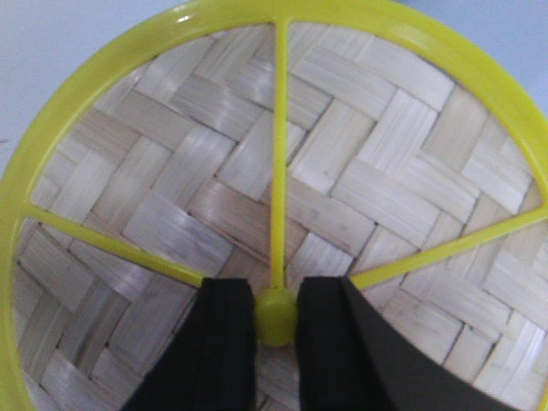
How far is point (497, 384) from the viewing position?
0.125 meters

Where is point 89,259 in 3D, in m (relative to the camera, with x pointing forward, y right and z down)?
(0.134, -0.057, 0.020)

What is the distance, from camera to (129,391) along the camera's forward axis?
0.403 ft

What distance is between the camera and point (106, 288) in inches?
5.12

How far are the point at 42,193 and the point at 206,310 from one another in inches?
3.35

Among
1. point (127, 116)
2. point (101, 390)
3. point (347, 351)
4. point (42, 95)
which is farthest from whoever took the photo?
point (42, 95)

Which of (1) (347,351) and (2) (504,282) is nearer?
(1) (347,351)

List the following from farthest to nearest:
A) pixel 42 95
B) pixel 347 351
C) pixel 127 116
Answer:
pixel 42 95 → pixel 127 116 → pixel 347 351

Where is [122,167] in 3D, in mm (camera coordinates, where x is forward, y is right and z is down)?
(143, -50, -9)

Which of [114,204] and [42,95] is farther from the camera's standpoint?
[42,95]

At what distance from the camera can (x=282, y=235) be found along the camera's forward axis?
0.429 feet

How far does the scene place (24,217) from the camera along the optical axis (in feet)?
0.469

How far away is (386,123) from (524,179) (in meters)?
0.052

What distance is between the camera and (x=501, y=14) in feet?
1.057

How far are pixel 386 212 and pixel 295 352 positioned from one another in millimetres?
51

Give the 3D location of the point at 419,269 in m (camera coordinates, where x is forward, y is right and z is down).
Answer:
(0.131, 0.046, 0.023)

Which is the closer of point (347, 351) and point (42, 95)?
point (347, 351)

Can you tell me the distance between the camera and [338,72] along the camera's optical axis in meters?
0.148

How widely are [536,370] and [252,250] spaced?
0.309ft

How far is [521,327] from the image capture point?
0.131 metres

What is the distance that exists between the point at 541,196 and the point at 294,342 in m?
0.100

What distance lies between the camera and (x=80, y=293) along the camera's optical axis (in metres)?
0.132

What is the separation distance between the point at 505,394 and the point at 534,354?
16 millimetres
